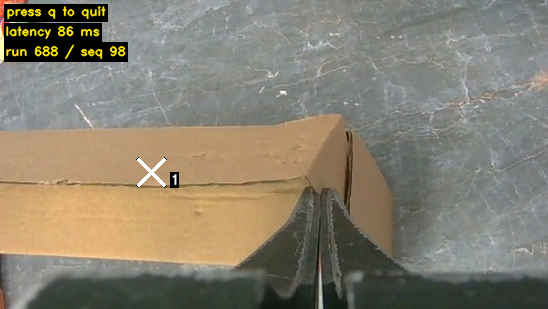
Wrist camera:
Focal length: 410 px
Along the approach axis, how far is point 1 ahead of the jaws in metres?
0.029
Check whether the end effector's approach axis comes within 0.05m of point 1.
No
